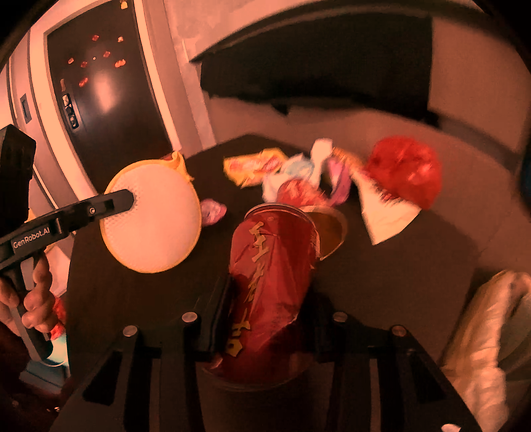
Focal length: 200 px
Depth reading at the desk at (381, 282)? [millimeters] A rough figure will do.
168
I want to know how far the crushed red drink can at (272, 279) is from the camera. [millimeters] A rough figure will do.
82
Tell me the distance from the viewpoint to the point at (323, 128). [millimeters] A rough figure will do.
334
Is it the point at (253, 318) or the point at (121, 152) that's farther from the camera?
point at (121, 152)
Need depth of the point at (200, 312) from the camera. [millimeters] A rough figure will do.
78
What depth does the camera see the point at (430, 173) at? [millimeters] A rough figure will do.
168
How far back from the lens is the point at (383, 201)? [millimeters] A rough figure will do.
210
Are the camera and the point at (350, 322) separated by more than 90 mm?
no
